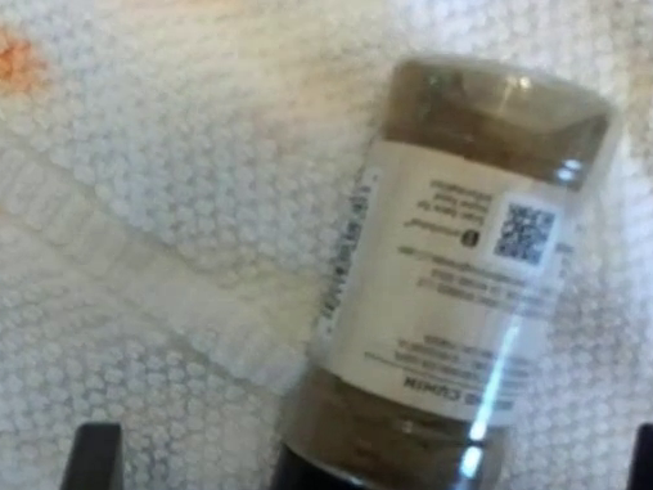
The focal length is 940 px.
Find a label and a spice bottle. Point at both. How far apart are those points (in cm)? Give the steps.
Label: at (438, 300), depth ≈ 18.6 cm
Spice bottle: at (490, 152), depth ≈ 18.1 cm
Gap across the image ≈ 2.9 cm
Depth gap = 18.6 − 18.1 = 0.5 cm
Straight-line distance = √(gap across the image² + depth gap²) = √(2.9² + 0.5²) = 2.9 cm
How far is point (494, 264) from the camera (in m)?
0.18
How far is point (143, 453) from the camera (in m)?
0.23
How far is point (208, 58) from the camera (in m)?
0.20
